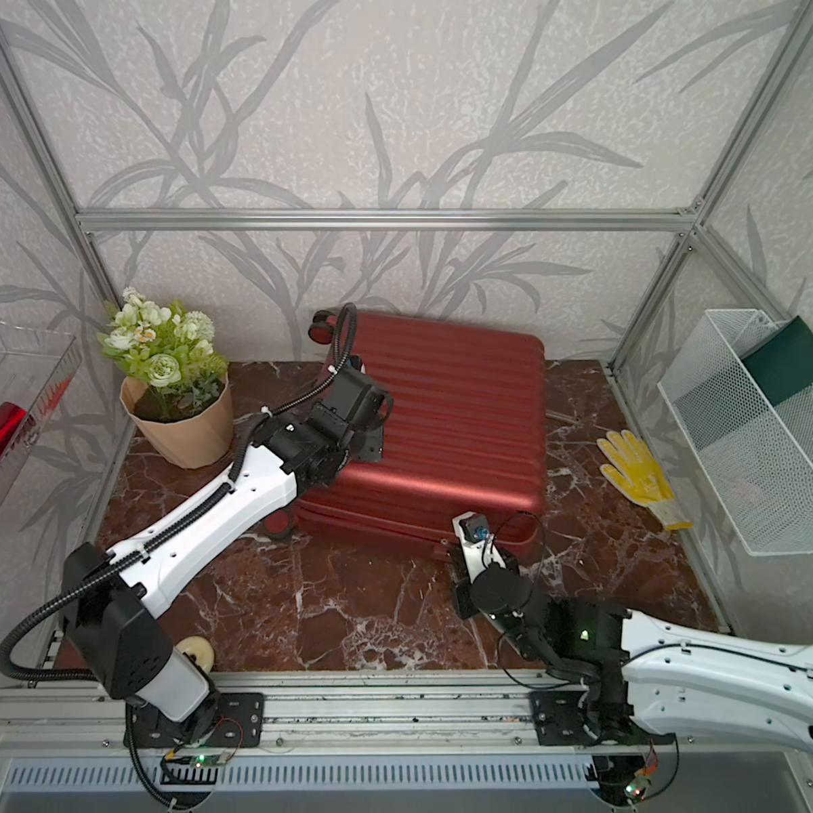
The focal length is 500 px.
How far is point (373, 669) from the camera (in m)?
0.80
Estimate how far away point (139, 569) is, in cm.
43.2
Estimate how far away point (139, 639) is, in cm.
41.9
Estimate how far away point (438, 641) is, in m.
0.83
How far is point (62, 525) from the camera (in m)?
0.96
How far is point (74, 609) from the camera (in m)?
0.45
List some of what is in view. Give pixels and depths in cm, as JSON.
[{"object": "beige slotted plastic scoop", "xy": [557, 395], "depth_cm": 117.8}]
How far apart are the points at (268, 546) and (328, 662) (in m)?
0.23
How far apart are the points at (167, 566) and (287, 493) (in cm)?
13.4
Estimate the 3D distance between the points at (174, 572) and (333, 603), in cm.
48.4
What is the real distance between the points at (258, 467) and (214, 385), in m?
0.54
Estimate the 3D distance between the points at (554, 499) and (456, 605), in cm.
42.1
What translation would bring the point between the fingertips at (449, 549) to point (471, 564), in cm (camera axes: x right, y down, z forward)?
1.1, -1.0, -10.6
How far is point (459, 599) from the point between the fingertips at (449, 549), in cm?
10.9
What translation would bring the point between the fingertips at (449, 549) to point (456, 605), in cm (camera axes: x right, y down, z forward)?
-0.9, 4.8, -10.0
